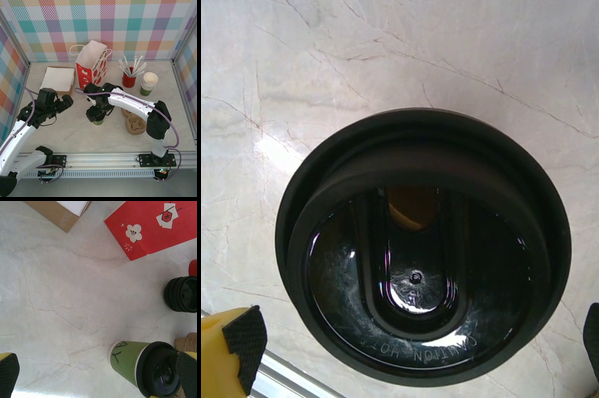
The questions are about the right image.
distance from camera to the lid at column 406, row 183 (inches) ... 3.0
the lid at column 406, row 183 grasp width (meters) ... 0.083
